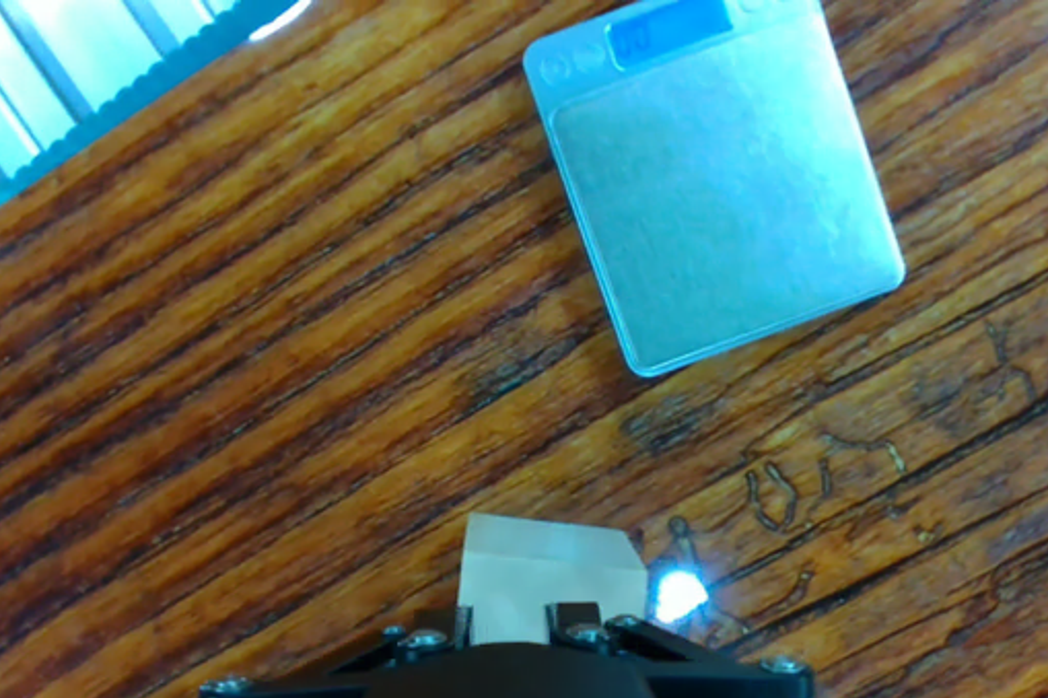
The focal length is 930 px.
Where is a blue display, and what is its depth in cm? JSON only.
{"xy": [653, 33], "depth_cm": 32.8}
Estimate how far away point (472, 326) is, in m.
0.35
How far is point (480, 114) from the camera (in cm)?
34.1
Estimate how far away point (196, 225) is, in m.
0.34
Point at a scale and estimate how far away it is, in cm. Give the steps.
Pixel: (703, 130)
Edges: (576, 213), (854, 118)
Size in pixels = √((854 - 576)² + (213 - 118)²) = 294 px
True size ≈ 10.4 cm
Distance from the camera = focal length × true size / size in pixels = 930 × 10.4 / 294 = 32.9 cm
